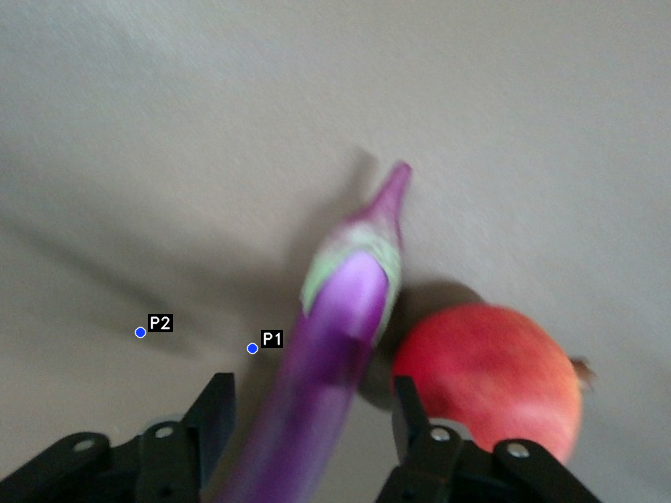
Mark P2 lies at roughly 18.6 centimeters from the camera.
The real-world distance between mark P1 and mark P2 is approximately 5.2 centimeters.
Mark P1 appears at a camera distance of 19.6 centimeters.
